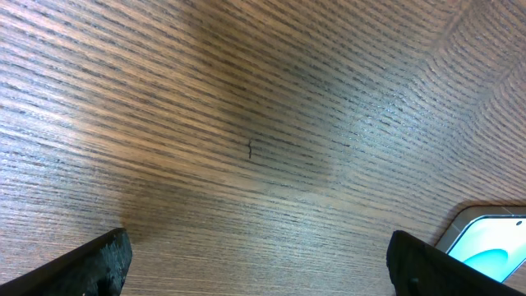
**Along the tool's pointing axis, how far past the tip is the phone? Answer in m. Roughly is fine. Return JSON.**
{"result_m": 0.04}

**Which way is the phone, left or right of the gripper jaws? Return JSON.**
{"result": "right"}

